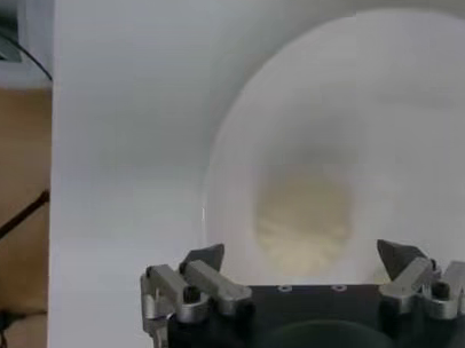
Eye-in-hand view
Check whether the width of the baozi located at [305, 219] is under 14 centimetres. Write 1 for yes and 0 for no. 1
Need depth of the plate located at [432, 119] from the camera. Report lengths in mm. 313 millimetres
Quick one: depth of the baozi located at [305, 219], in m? 0.312 metres
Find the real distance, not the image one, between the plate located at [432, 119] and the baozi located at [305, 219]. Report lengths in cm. 13.4 centimetres
